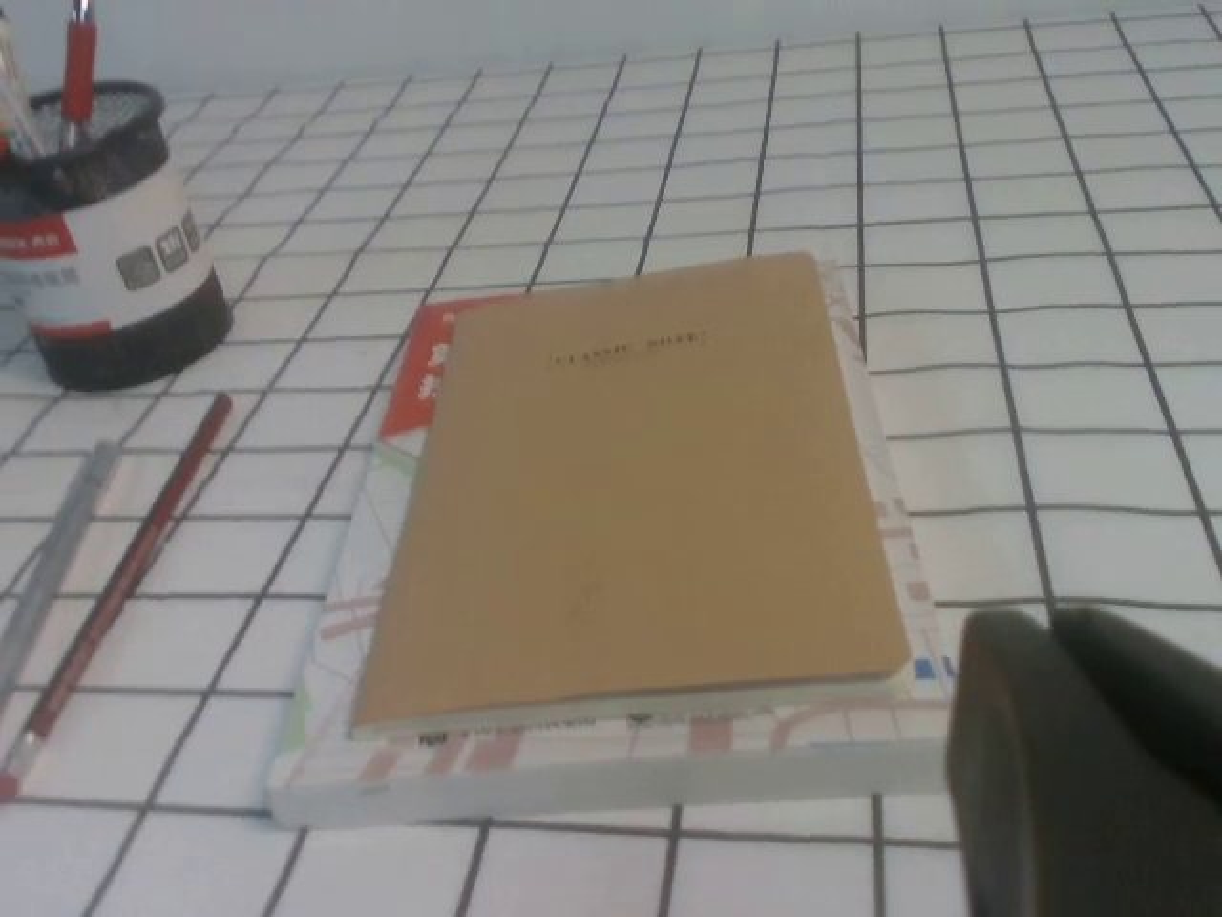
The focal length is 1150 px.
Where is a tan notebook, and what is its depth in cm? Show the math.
Position in the image: (642, 530)
Edge pixels: (408, 521), (863, 472)
Size in pixels = √((863 − 408)² + (521 − 472)²) = 458 px
Real size ≈ 14.2 cm
Distance = focal length × real size ÷ size in pixels = 1150 × 14.2 ÷ 458 = 35.7 cm
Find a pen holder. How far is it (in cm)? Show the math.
Position in the image: (107, 272)
Edge pixels: (67, 151), (141, 382)
Size in pixels = √((141 − 67)² + (382 − 151)²) = 243 px
Real size ≈ 10.2 cm
Distance = focal length × real size ÷ size in pixels = 1150 × 10.2 ÷ 243 = 48.3 cm
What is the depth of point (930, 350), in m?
0.439
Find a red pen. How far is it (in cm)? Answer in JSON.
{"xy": [142, 549], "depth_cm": 40.8}
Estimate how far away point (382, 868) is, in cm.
29.2
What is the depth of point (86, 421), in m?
0.495
